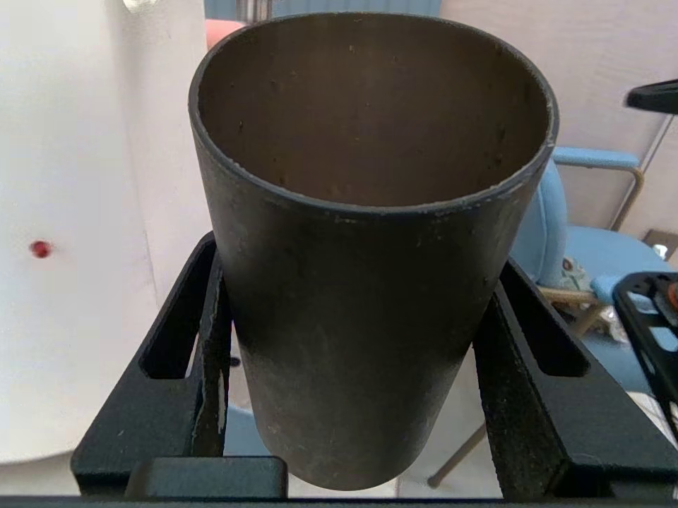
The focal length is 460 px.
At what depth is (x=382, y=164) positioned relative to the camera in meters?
0.150

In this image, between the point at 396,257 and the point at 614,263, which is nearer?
the point at 396,257

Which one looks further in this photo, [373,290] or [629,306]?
[629,306]

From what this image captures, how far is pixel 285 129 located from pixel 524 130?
0.065 m

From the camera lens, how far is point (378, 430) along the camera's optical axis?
0.123 m

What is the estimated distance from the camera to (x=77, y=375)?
229 mm

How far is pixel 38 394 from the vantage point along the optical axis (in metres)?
0.227

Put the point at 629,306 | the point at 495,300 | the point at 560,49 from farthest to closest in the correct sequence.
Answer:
1. the point at 560,49
2. the point at 629,306
3. the point at 495,300

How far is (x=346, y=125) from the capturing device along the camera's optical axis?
0.472 ft

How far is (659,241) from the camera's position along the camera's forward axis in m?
1.309

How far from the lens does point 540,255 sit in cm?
69.5

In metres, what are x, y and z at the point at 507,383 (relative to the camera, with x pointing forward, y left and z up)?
(0.102, -0.036, -0.028)

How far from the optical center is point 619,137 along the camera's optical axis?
3.948 feet

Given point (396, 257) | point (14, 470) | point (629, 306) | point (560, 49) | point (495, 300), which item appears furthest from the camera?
point (560, 49)

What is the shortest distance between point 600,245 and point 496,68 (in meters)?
1.214

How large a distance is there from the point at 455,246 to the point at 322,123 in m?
0.078

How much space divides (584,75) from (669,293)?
842 mm

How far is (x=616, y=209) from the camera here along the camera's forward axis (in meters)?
1.249

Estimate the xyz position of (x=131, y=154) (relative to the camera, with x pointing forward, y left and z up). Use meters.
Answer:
(0.193, 0.090, 0.043)

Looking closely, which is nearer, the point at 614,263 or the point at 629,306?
the point at 629,306

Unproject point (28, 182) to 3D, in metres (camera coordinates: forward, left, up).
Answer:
(0.170, 0.121, 0.028)

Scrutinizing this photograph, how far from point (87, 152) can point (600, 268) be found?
3.770ft

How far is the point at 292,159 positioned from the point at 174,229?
0.118 m
